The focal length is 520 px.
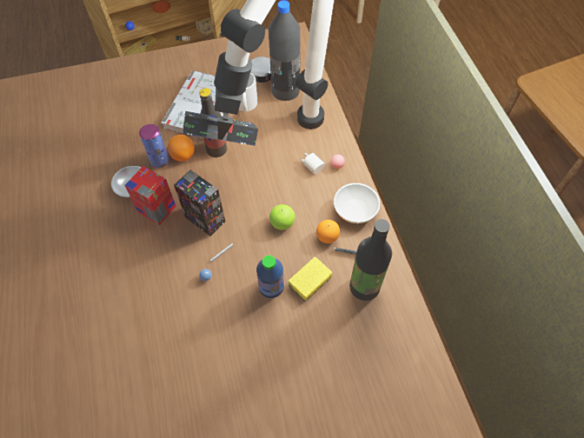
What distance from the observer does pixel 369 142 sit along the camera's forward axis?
2309mm

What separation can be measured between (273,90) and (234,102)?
487 millimetres

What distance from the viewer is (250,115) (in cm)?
158.1

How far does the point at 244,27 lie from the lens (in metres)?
1.021

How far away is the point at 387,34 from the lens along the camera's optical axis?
183.3 cm

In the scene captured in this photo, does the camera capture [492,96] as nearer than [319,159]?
Yes

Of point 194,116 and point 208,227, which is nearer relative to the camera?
point 194,116

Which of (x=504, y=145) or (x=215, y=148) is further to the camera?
(x=215, y=148)

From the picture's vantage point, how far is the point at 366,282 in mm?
1184

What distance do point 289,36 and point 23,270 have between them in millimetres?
916

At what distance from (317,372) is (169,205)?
0.574 metres

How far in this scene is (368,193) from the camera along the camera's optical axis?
4.619 feet

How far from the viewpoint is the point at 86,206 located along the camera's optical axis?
1418mm

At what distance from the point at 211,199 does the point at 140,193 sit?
18.0cm

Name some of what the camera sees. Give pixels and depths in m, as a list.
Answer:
- sponge (309,279): 1.275 m
- bowl (356,202): 1.415 m
- bottle (270,276): 1.190 m
- box (200,202): 1.237 m

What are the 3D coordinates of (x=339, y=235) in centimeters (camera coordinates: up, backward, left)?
(-4.4, -136.8, -12.3)

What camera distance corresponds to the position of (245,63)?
1098 mm

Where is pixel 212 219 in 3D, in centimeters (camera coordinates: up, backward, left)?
(-0.1, -132.2, 20.0)
